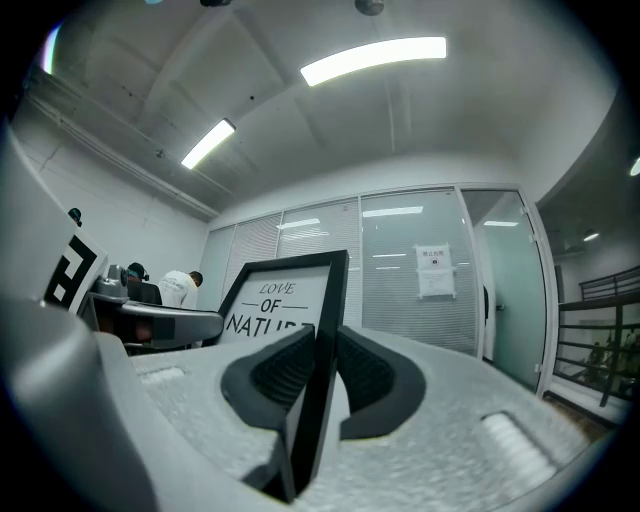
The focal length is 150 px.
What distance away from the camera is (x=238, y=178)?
3.051 metres

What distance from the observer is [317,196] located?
6.865 ft

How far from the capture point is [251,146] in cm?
239.4

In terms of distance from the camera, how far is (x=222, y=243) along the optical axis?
269.6 centimetres

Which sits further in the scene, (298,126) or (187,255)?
(187,255)

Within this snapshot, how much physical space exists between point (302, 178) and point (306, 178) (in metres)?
0.085

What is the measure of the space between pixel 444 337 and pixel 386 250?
100.8 cm

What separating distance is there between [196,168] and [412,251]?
12.754 ft

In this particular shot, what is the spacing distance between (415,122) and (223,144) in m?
3.376

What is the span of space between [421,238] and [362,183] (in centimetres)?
102.4

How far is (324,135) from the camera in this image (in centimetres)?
219.8

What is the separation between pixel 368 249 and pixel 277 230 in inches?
52.15

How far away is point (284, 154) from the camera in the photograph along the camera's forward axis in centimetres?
256.8

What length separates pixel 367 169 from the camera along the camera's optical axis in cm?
191.6

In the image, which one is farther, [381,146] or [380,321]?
[381,146]

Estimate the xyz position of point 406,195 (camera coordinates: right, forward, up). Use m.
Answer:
(0.964, 1.582, 0.643)

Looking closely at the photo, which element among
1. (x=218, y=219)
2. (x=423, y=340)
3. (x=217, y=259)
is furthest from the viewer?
(x=218, y=219)

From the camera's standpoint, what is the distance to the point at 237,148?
2404mm

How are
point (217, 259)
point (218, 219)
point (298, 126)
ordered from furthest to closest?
point (218, 219)
point (217, 259)
point (298, 126)

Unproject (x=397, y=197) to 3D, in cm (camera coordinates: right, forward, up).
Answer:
(86.3, 161.8, 62.2)

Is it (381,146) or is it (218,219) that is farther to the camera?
(218,219)

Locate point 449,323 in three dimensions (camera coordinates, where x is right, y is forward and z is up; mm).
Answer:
(1142, 1066, -658)

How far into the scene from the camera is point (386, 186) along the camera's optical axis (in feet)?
5.665
